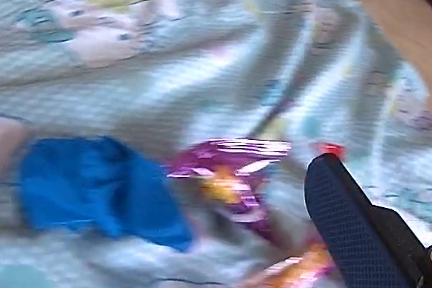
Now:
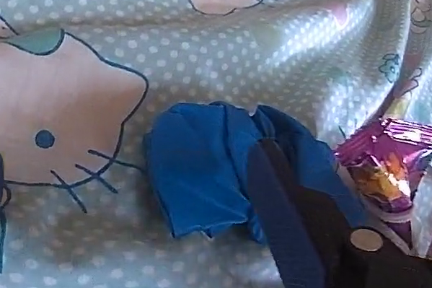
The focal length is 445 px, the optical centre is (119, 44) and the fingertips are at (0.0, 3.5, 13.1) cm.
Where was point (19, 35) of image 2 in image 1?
out of view
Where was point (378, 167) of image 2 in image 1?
[205, 177]
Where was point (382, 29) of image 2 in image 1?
[271, 57]
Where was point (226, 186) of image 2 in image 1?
[74, 195]
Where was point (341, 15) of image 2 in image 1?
[220, 53]
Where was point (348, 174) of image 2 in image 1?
[182, 184]
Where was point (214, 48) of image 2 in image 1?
[85, 95]
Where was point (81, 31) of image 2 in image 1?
out of view
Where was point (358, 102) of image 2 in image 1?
[226, 126]
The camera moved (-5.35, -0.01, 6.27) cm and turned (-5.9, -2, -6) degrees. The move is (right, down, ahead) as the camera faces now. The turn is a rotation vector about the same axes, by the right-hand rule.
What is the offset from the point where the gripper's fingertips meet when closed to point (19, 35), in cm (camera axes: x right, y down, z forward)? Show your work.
Same point in image 1: out of view, so can't triangulate
Depth ≈ 15.7 cm
Right of the camera = (x - centre x) · depth / focal length = (19 - 119) · 15.7 / 445 = -3.5 cm
Down from the camera = (y - centre y) · depth / focal length = (35 - 44) · 15.7 / 445 = -0.3 cm
Offset = (right, down, depth) - fingertips = (-3.5, -0.3, 15.7) - (0.0, 3.5, 13.1) = (-3.5, -3.8, 2.6) cm
Would the fingertips close on that exact spot? no
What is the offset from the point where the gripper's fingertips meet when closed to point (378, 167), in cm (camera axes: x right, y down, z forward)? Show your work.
Same point in image 1: (205, 177)
Lens distortion: too large to triangulate
Depth ≈ 14.1 cm
Right of the camera ≈ 9.7 cm
Down from the camera ≈ 4.6 cm
Offset = (right, down, depth) - fingertips = (9.7, 4.6, 14.1) - (0.0, 3.5, 13.1) = (9.7, 1.1, 1.0) cm
Would the fingertips close on that exact spot? no
